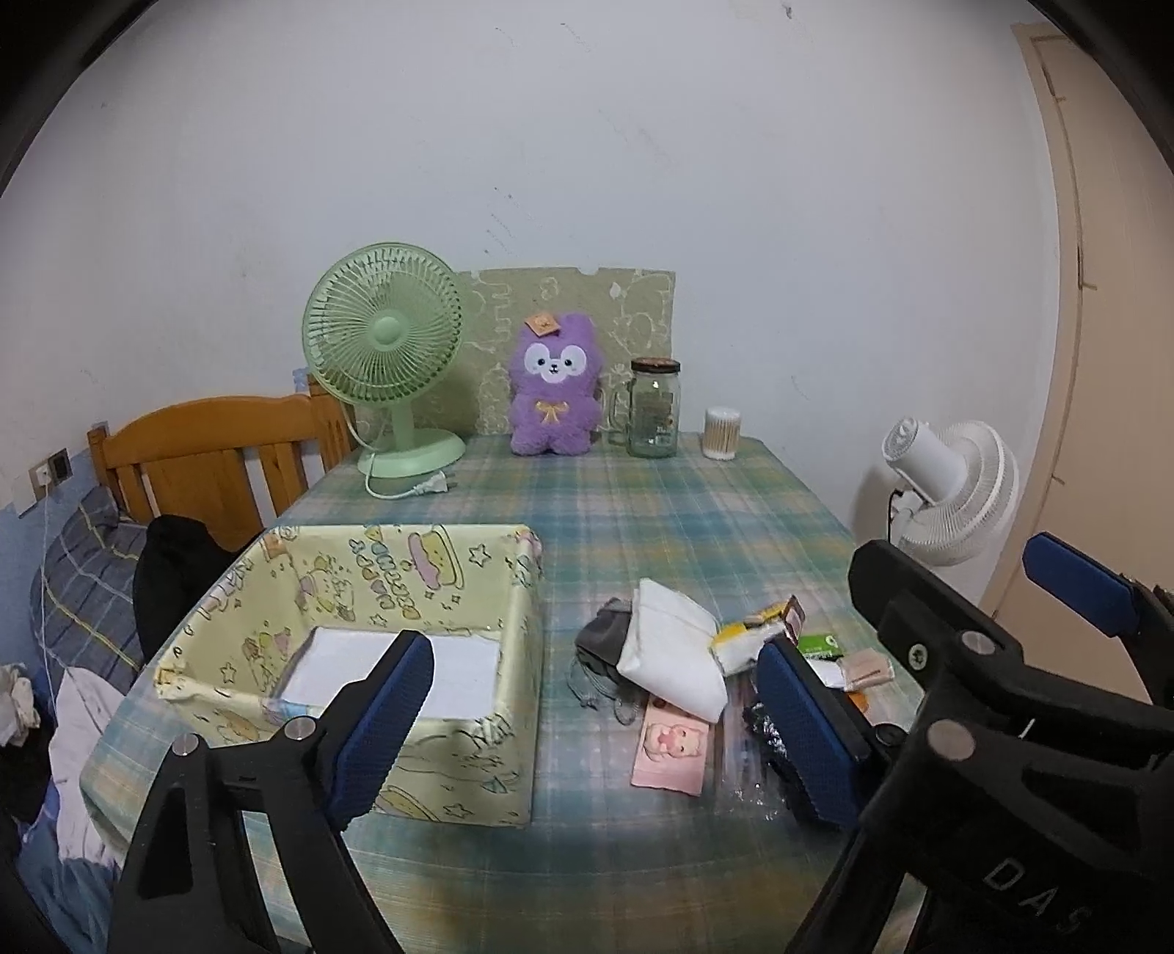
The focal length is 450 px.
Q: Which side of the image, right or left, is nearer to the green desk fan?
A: left
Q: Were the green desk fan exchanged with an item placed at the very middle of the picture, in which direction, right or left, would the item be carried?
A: left
